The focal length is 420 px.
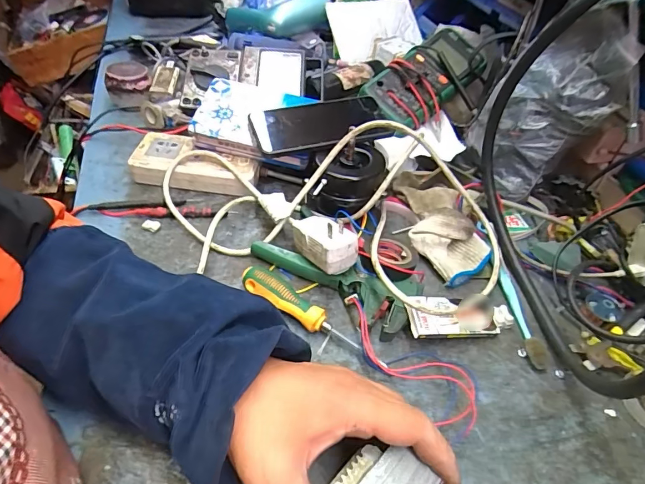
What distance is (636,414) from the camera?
13.20 inches

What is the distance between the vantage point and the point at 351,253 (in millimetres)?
387

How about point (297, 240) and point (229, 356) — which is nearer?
point (229, 356)

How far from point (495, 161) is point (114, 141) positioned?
498 mm

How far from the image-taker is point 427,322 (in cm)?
36.3

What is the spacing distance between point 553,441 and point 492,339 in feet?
0.304

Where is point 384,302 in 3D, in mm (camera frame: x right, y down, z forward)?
(58, 56, 385)

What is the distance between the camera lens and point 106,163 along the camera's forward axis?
1.743 feet

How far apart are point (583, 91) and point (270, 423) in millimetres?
444

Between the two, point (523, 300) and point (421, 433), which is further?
point (523, 300)

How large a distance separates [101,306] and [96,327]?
0.062 ft

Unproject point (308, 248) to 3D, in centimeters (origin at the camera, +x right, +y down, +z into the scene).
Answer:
(-1.3, 0.6, 39.4)

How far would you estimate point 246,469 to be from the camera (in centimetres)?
22.6

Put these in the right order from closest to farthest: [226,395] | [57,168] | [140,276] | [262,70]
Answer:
[226,395] → [140,276] → [262,70] → [57,168]

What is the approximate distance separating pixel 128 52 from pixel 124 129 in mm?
291

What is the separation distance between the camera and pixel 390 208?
505 millimetres

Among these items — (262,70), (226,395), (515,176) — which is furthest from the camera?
(262,70)

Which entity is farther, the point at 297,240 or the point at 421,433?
the point at 297,240

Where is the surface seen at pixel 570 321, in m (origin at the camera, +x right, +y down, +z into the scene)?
(0.246, 0.078, 0.412)

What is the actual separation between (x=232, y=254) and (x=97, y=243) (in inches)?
5.42

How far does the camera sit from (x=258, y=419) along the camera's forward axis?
239 mm

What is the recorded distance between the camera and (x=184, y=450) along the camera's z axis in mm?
235

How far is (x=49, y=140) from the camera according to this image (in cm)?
70.2
